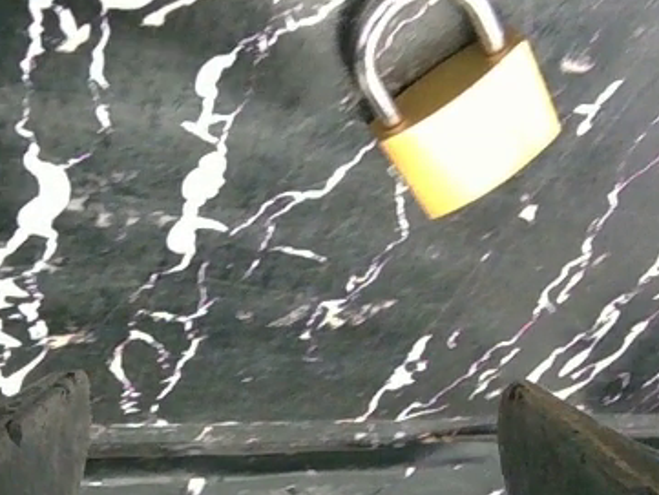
* **far object the spot at (648, 0) vs the spot at (97, 477):** the spot at (97, 477)
* **far object the spot at (543, 316) vs the small brass padlock located at (462, 110):** the spot at (543, 316)
* **far object the spot at (446, 110) vs the spot at (44, 75):** the spot at (446, 110)
* **far object the spot at (351, 152) vs the spot at (395, 419):** the spot at (395, 419)
